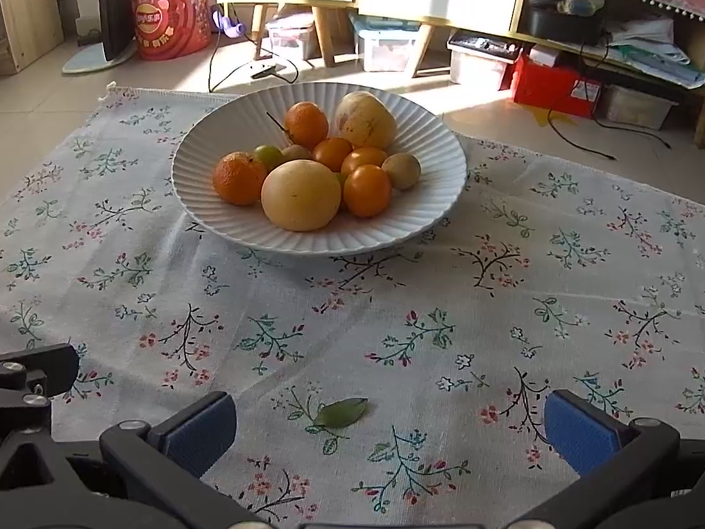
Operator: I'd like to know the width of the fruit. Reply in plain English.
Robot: Something like 5.0 centimetres.
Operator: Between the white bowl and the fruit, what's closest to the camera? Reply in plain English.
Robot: The fruit, by the look of it.
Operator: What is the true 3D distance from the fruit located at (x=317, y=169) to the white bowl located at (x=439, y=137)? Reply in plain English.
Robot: roughly 11.4 centimetres
